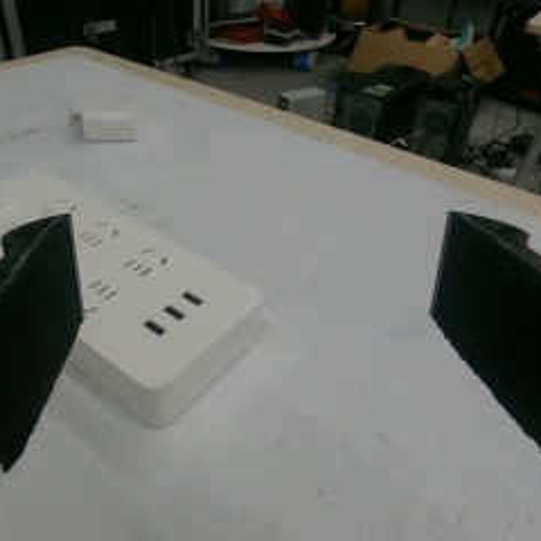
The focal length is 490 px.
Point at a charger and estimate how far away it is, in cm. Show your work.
Pixel: (107, 118)
Endpoints: (103, 102), (103, 140)
Apparent span = 140 - 102 = 38 px
Actual span ≈ 3.6 cm
Distance from the camera = focal length × actual span / apparent span = 490 × 3.6 / 38 = 46.4 cm
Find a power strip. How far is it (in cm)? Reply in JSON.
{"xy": [170, 327], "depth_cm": 24.3}
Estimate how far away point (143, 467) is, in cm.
21.7
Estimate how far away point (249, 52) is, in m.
3.028
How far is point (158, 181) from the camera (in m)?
0.415
